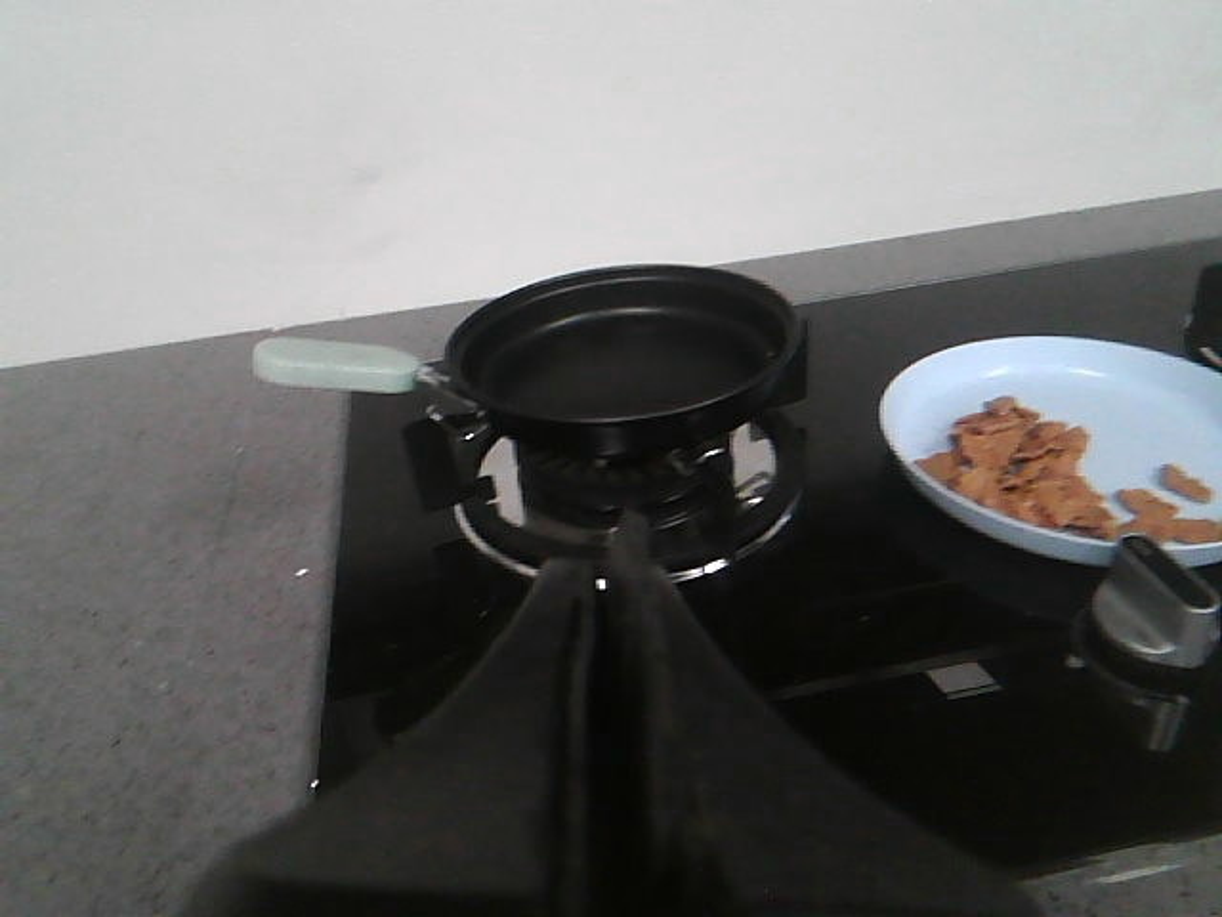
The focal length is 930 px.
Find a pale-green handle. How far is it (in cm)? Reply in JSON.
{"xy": [287, 362], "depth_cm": 36.5}
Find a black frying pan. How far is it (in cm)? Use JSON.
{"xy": [617, 362], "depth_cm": 47.6}
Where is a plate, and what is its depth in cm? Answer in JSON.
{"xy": [1148, 405], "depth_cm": 48.6}
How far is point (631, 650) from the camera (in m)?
0.10
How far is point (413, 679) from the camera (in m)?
0.38
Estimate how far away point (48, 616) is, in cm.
43.5
